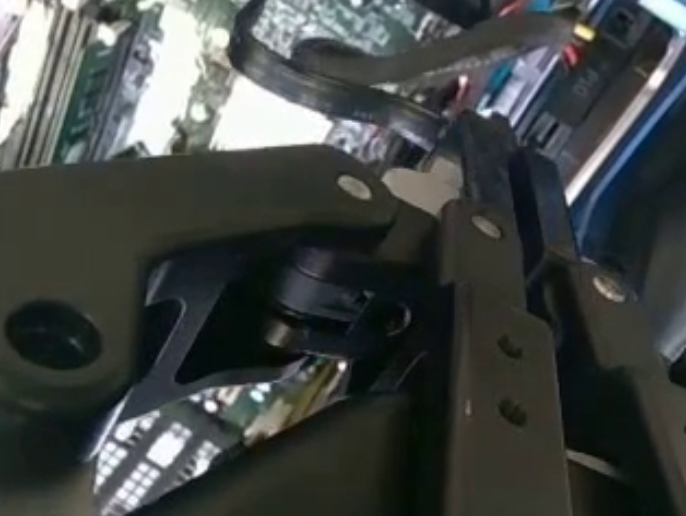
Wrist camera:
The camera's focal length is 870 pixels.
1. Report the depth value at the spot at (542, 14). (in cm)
18.0
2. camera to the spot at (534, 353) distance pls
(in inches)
3.7
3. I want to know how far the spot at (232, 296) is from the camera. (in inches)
4.3
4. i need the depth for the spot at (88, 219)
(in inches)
3.4
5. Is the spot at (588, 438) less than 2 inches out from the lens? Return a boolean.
False
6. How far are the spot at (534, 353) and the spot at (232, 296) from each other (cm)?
3.8
